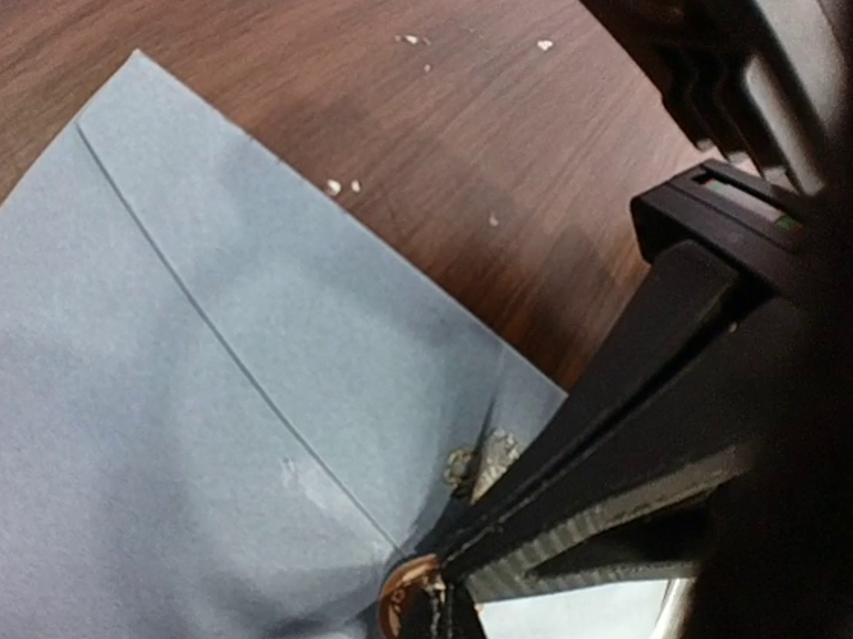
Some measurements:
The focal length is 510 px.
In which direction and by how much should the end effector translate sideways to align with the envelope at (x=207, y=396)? 38 mm to the left.
